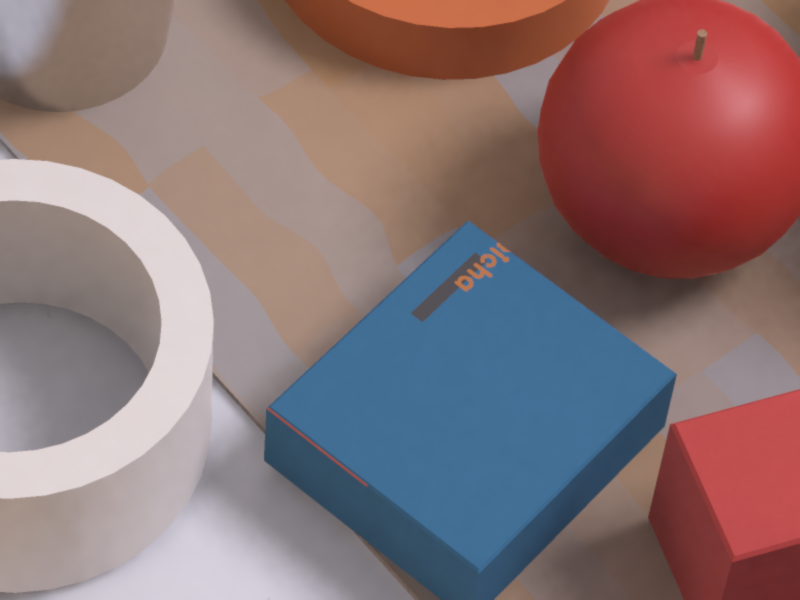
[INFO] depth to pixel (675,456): 0.870 m
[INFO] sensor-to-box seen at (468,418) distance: 0.889 m
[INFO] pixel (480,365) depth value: 0.898 m
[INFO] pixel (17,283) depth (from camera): 0.926 m
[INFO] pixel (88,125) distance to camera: 0.968 m
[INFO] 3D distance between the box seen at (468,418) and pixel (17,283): 0.131 m
